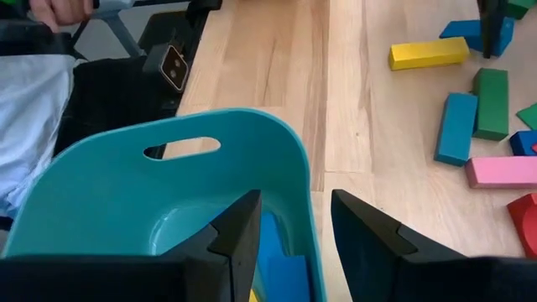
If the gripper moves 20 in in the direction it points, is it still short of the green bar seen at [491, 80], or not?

No.

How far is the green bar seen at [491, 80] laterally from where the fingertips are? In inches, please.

Right by 8.1 in.

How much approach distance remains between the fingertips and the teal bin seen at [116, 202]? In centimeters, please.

10.1 cm.

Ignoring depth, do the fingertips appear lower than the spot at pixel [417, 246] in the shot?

No.

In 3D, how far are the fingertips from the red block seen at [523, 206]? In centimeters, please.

21.4 cm.

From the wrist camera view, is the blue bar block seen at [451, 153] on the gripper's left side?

No.

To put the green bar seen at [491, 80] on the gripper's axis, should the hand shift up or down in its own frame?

Up.

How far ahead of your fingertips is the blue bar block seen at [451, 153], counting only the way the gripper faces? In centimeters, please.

13.0 cm.

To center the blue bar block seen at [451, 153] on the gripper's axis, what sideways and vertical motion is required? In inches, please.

Right by 6.0 in, down by 1.2 in.

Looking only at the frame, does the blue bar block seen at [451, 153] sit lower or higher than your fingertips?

Higher.

